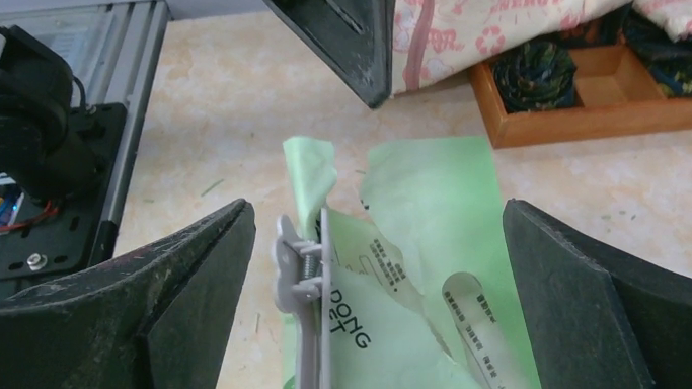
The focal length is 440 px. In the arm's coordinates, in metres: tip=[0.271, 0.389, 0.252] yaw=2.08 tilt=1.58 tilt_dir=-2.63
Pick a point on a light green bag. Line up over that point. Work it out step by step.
Light green bag: at (428, 323)
Spot straight below the gripper: (375, 380)
Error right in the image ≈ 0.024 m
Error up in the image ≈ -0.006 m, after correcting for the viewing angle (in raw pixels, the point is above the landing spot)
Image right, in the arm's axes = (cos(yaw), sin(yaw)) = (cos(2.08), sin(2.08)) = (-0.487, 0.873)
Image up, in the arm's axes = (-sin(yaw), cos(yaw)) = (-0.873, -0.487)
Move = error right * image right + error up * image up = 0.024 * (-0.487, 0.873) + (-0.006) * (-0.873, -0.487) = (-0.006, 0.024) m
Target = tip + move = (0.271, 0.389) + (-0.006, 0.024) = (0.265, 0.413) m
Distance to move = sqrt((-0.006)^2 + 0.024^2) = 0.025 m
Lined up before moving (within 0.02 m)? 0.025 >= 0.02, so no
